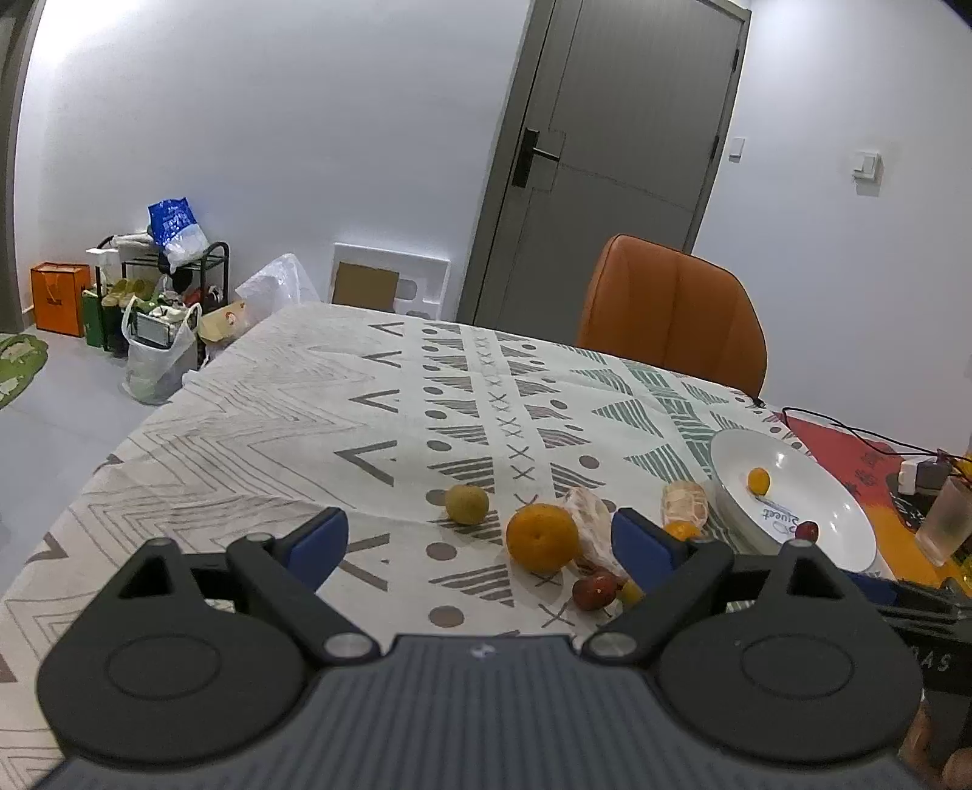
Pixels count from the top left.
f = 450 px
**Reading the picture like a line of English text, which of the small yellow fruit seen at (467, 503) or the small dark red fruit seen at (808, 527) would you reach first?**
The small yellow fruit.

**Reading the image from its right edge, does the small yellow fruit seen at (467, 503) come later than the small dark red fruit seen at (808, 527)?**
Yes.

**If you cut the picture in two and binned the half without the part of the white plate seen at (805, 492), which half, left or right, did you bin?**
Left.

